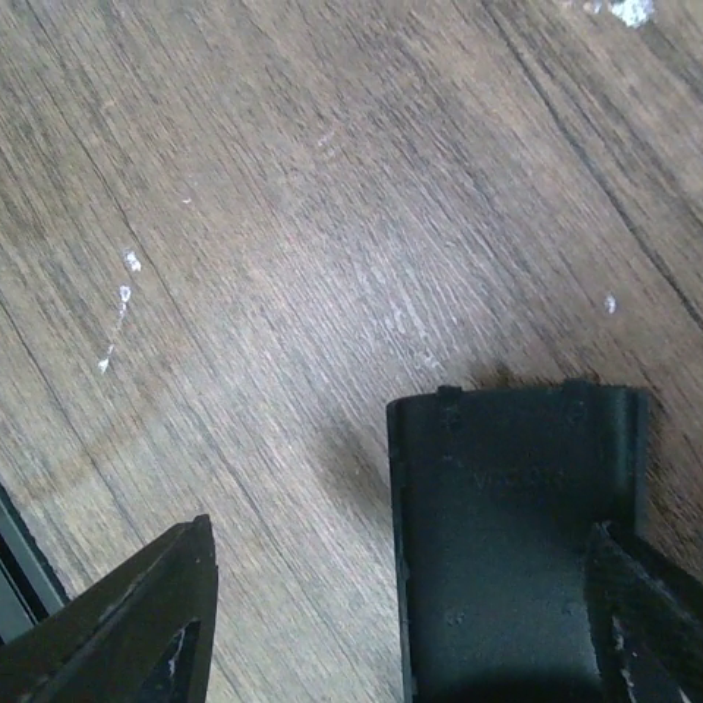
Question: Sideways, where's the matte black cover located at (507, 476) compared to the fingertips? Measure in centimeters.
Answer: Right 1.4cm

